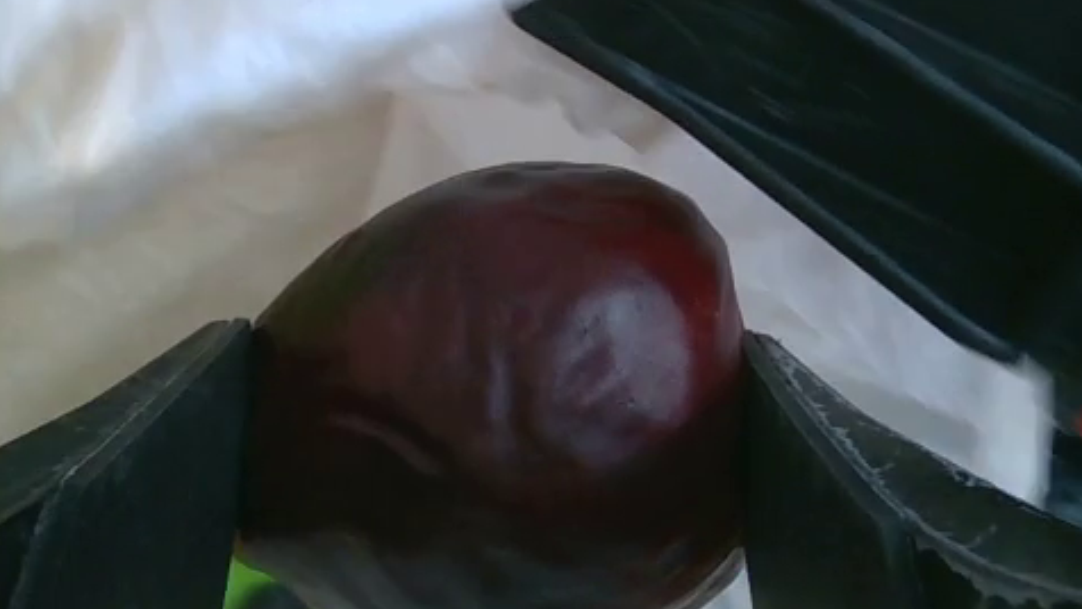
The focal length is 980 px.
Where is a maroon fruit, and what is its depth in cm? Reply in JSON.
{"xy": [489, 501], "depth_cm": 11.4}
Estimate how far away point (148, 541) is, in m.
0.10
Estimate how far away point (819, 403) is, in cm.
11.1
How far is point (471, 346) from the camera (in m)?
0.12
